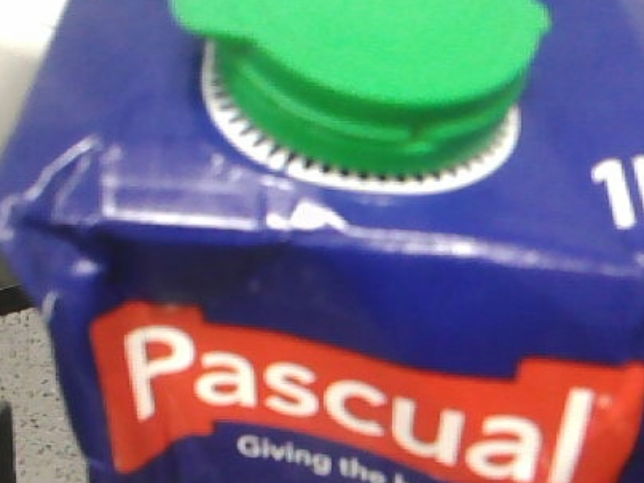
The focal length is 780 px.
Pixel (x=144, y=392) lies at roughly 70 mm from the camera.
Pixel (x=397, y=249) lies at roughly 59 mm from the camera.
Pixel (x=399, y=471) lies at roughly 73 mm from the camera.
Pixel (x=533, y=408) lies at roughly 66 mm from the camera.
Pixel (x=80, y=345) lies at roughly 66 mm from the camera.
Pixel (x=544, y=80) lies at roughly 69 mm from the camera.
